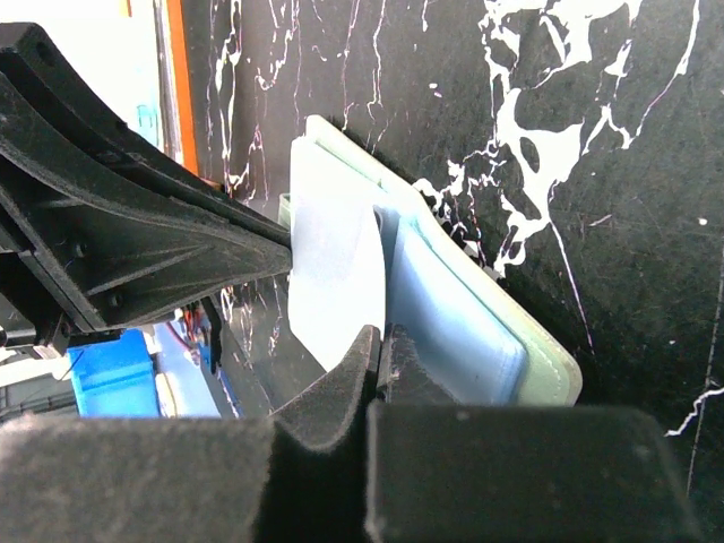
Seen from the camera, the spot at pixel (498, 154) lies at a depth of 12.8 centimeters.
Seen from the camera, the spot at pixel (327, 74) lies at a depth of 20.0 centimeters.
Seen from the camera, the spot at pixel (248, 415) lies at a depth of 40.6 centimeters.
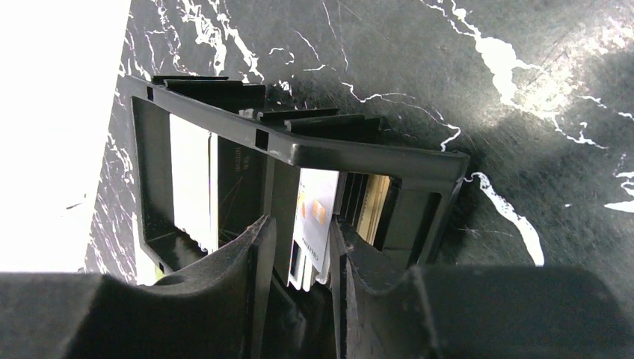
Seen from the camera, the spot at pixel (549, 46) lies at a depth of 11.8 centimeters.
Seen from the camera, the spot at pixel (505, 177) lies at a depth of 13.8 centimeters.
Seen from the camera, the spot at pixel (365, 84) lies at a depth of 17.2 centimeters.
